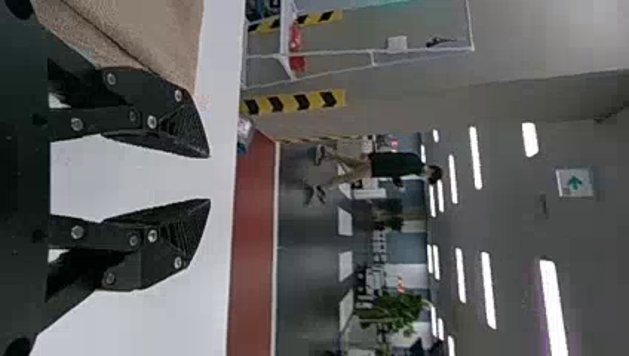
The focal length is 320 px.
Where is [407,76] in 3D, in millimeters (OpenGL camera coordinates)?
(567, 648, -2075)

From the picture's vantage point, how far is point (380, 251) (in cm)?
1401.2

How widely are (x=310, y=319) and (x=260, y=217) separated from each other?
205.3 centimetres

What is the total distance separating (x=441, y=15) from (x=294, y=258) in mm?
2778

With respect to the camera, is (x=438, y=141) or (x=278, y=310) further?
(x=438, y=141)

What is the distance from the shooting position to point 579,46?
1862 mm

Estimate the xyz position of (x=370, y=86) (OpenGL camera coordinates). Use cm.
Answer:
(33.5, 59.4, -212.7)

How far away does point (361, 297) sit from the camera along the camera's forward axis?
868.7cm

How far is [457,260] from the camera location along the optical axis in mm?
7790

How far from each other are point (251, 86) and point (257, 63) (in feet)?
0.661

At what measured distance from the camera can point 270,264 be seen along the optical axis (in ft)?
9.936

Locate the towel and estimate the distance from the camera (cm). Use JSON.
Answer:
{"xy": [134, 37], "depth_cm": 34.0}

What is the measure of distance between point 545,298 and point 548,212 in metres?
0.932

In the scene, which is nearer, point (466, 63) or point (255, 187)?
point (466, 63)

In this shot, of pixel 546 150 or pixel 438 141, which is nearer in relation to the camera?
pixel 546 150

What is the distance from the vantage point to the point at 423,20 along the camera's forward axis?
212.6 centimetres

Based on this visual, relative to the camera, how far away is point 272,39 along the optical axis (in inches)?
92.91

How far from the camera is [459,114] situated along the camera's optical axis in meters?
2.390
